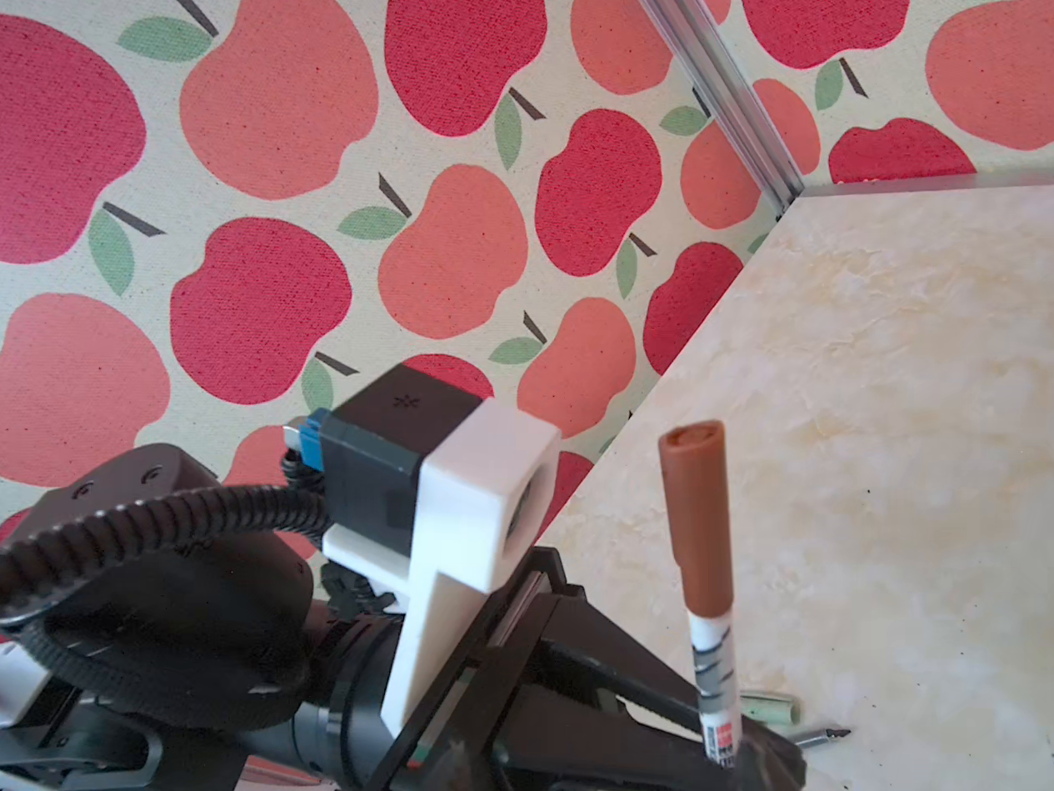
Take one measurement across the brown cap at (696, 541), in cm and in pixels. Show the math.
True size ≈ 4.0 cm
Opposite edges: (690, 424), (701, 616)
Apparent size = √((701 - 690)² + (616 - 424)²) = 192 px
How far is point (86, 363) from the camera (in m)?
0.532
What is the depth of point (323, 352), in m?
0.610
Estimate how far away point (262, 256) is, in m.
0.561
